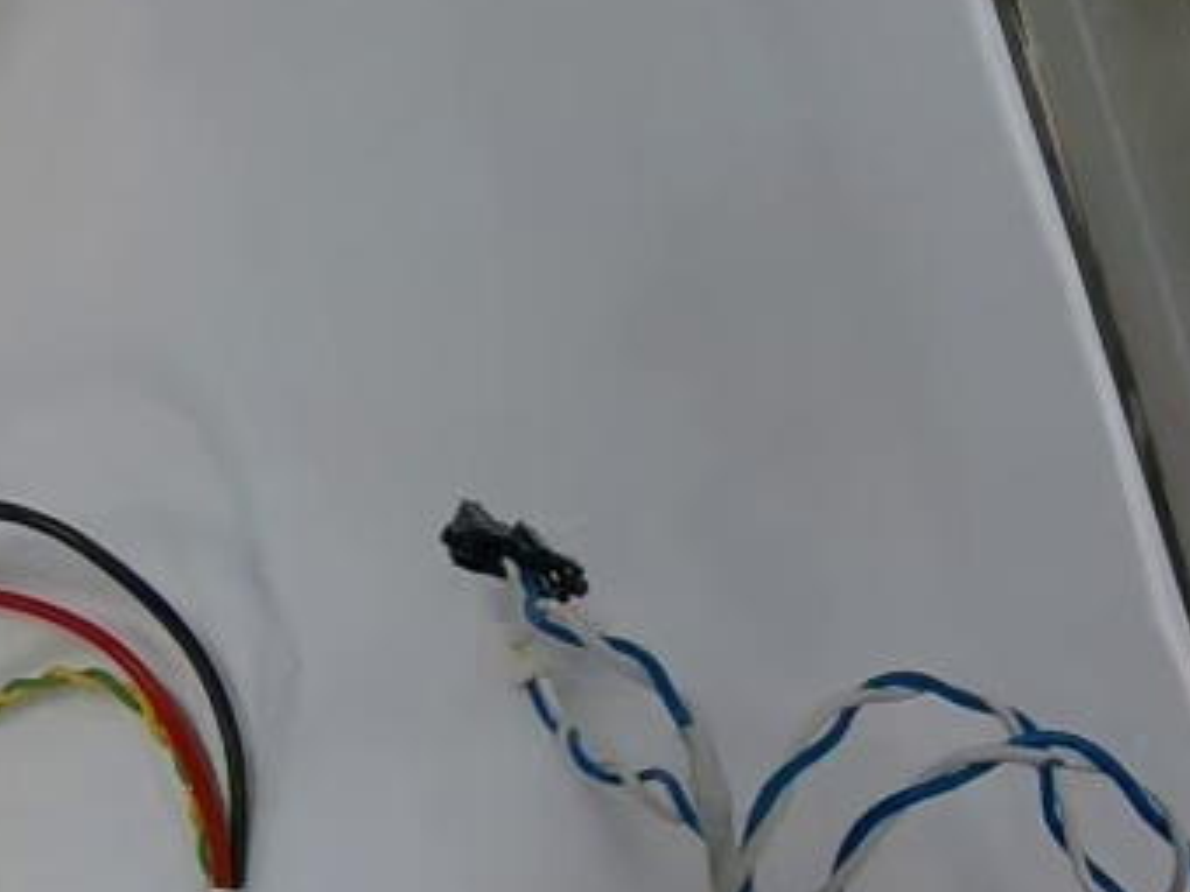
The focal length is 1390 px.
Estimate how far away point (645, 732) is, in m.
0.156
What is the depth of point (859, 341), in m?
0.150
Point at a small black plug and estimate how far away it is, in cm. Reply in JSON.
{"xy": [470, 540], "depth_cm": 15.5}
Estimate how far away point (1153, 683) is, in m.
0.153
